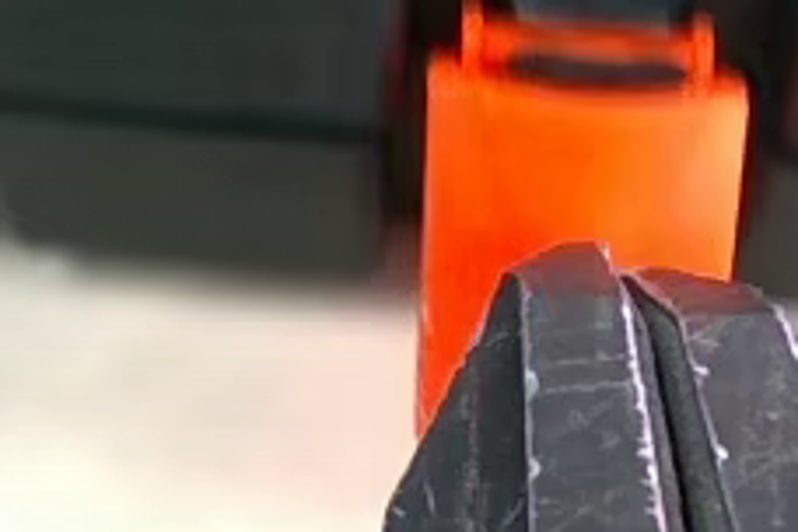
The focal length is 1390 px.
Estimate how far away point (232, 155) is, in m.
0.140
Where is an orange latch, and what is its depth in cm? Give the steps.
Location: (582, 201)
Edges: (424, 216), (732, 225)
Size in the image = √((732 − 424)² + (225 − 216)²) = 308 px
Actual size ≈ 2.5 cm
Distance from the camera = focal length × actual size / size in the image = 1390 × 2.5 / 308 = 11.3 cm
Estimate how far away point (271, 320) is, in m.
0.155
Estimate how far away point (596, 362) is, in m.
0.077
